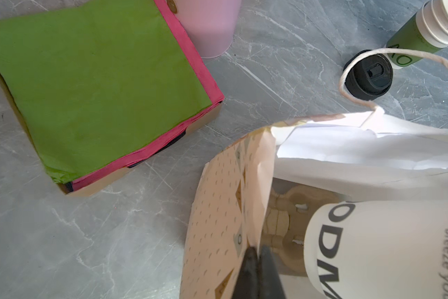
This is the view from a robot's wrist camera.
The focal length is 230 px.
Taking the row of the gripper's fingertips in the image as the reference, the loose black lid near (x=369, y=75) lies above it.
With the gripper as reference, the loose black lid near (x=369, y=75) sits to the right.
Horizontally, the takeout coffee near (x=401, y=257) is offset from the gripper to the right.
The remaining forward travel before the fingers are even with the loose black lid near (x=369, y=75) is 0.37m.
